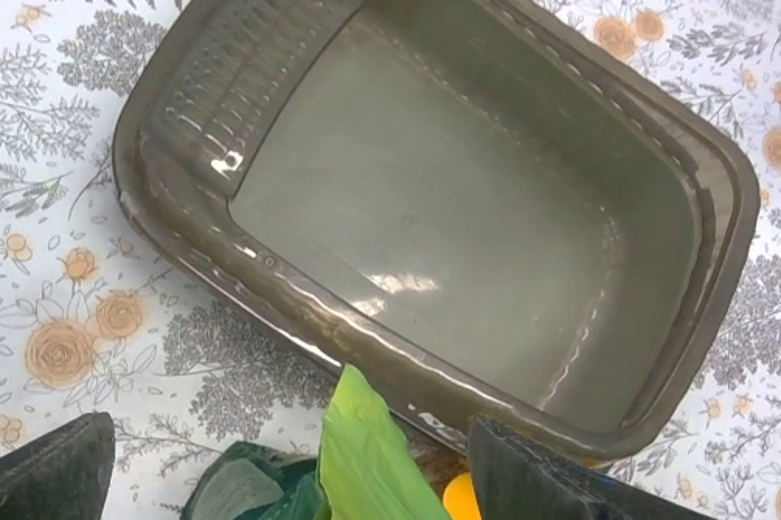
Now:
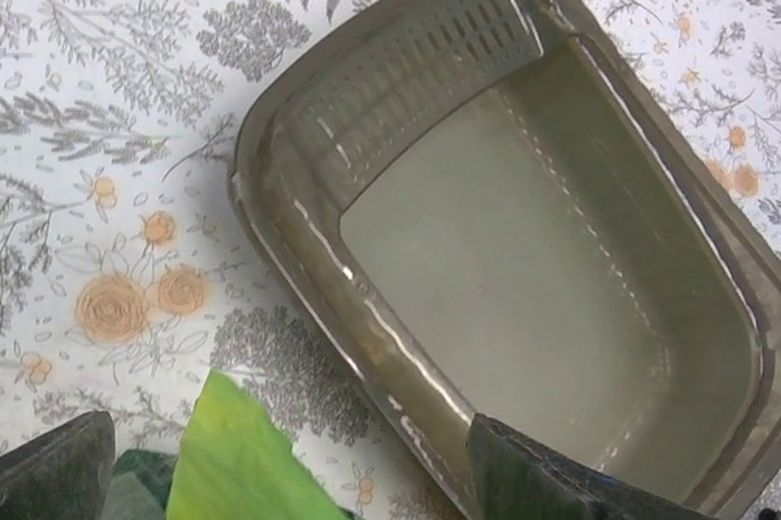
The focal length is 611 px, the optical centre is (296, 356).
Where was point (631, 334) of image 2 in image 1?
[571, 215]
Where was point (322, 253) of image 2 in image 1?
[222, 243]
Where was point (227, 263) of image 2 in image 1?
[154, 275]
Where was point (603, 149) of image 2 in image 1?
[482, 46]
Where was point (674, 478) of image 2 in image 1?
[643, 342]
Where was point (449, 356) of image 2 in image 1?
[395, 293]
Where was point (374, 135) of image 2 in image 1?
[241, 113]
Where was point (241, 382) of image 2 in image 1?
[201, 381]
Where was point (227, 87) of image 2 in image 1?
[102, 110]
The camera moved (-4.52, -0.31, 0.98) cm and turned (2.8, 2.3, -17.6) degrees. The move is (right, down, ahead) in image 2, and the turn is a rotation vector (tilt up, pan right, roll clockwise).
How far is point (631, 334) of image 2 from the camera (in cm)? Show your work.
Match in image 1: (571, 215)
Lens distortion: small
With the camera's turn undone = (571, 215) rotated by (-2.8, -2.3, 17.6) degrees = (565, 331)
Shift in x = 565 - 631 = -66 px
Pixels from centre = 565 - 296 = 269 px
Depth = (focal length * move right - pixels from centre * move ahead) / shift = (611 * (-4.52) - 269 * 0.98) / (-66) = (-2761.72 - 263.62) / (-66) = -3025.34 / (-66) = 45.8 cm
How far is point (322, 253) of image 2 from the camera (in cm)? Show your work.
Match in image 1: (222, 243)
Lens distortion: small
With the camera's turn undone = (222, 243) rotated by (-2.8, -2.3, 17.6) degrees = (231, 252)
Shift in x = 231 - 322 = -91 px
Pixels from centre = 231 - 296 = -65 px
Depth = (focal length * move right - pixels from centre * move ahead) / shift = (611 * (-4.52) - (-65) * 0.98) / (-91) = (-2761.72 - (-63.7)) / (-91) = -2698.02 / (-91) = 29.6 cm
